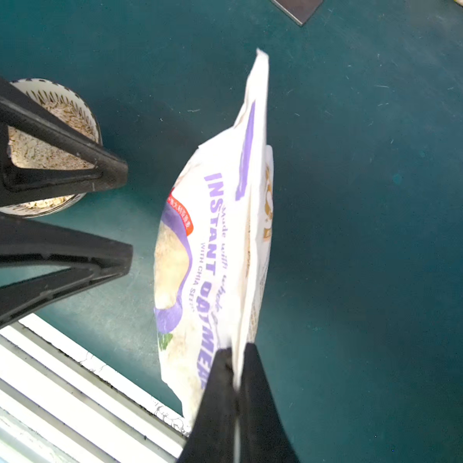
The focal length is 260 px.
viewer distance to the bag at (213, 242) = 0.12 metres.
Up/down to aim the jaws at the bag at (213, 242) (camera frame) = Up.
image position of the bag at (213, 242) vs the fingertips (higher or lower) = Higher.
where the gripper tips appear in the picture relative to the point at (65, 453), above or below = Above.
